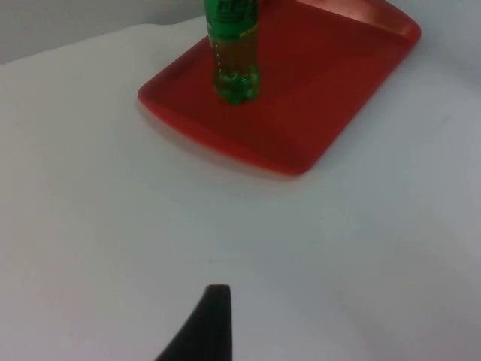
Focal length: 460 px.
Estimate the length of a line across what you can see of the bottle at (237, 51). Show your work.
Actual span ≈ 5.2 cm
Edge pixels: (213, 52), (256, 51)
Apparent span = √((256 − 213)² + (52 − 51)²) = 43 px
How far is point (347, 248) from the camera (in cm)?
45.6
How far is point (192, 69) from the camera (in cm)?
64.5
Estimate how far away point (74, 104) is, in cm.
61.1
